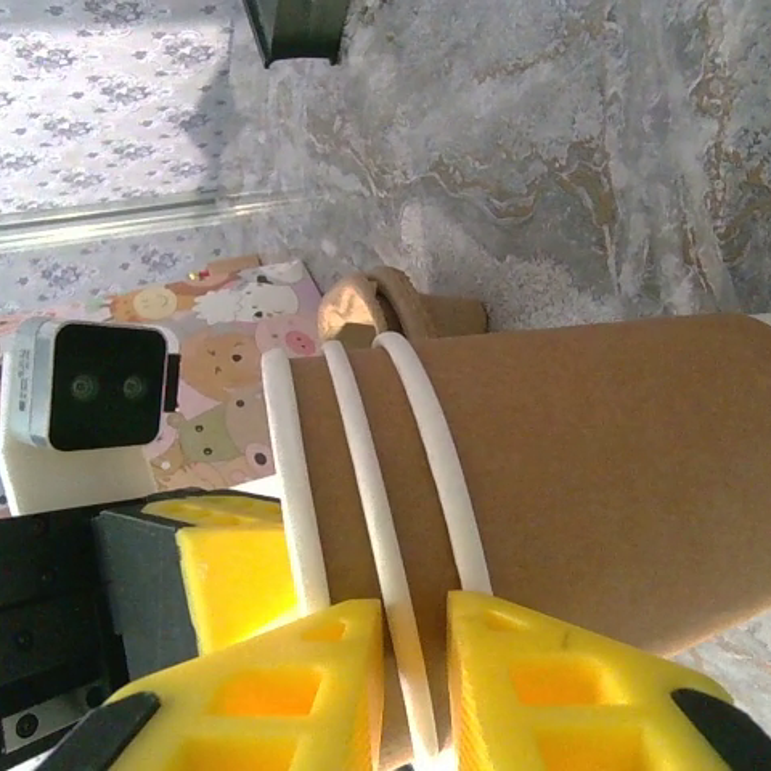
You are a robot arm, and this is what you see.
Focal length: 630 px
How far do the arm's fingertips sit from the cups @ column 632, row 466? Roughly 4.6 centimetres.
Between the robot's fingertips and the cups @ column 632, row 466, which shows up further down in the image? The robot's fingertips.
